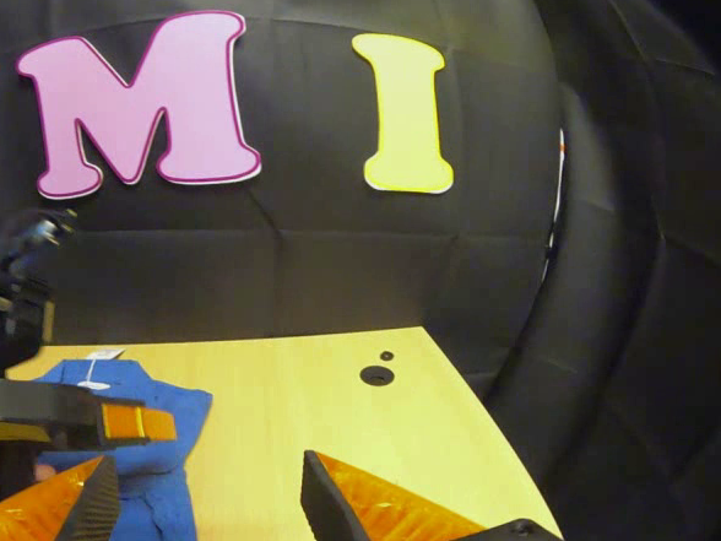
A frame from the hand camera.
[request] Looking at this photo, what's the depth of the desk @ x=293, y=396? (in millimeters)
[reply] ~546 millimeters.
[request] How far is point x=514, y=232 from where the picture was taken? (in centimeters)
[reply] ~77.1 centimeters.
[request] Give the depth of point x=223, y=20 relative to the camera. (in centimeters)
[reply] ~44.8 centimeters.
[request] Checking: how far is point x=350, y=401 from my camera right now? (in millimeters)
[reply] ~549 millimeters.
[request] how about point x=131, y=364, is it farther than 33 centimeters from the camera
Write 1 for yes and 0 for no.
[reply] 1
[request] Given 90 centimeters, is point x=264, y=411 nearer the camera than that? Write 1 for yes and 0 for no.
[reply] 1
